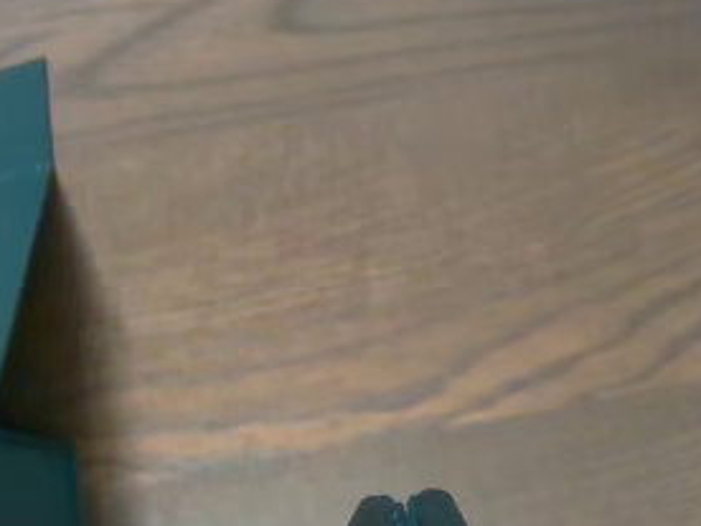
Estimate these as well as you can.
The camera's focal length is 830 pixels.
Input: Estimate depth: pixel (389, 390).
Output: about 42.7 cm
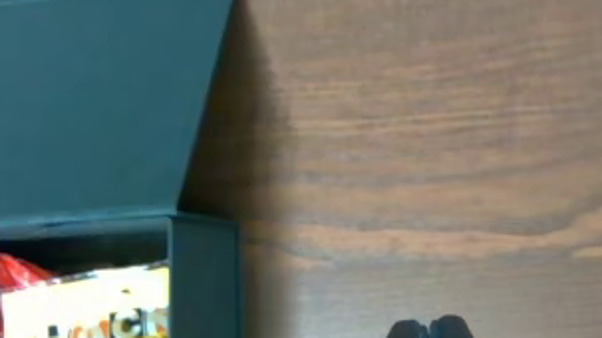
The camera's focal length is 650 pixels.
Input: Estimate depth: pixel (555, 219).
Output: about 35.3 cm
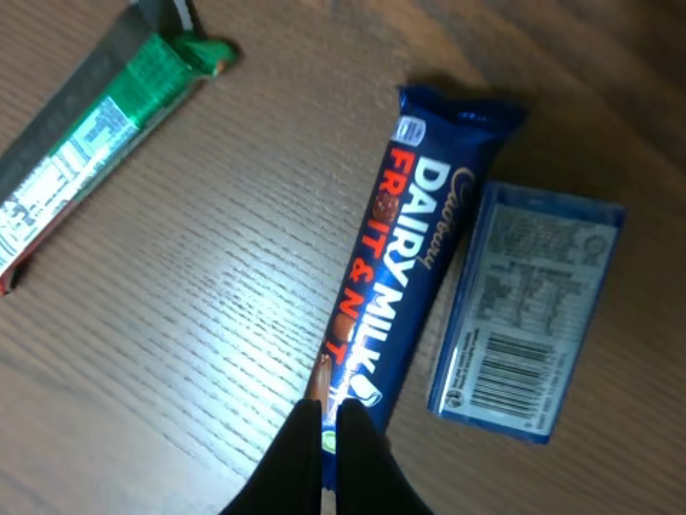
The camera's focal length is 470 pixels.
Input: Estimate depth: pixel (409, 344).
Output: about 15.6 cm
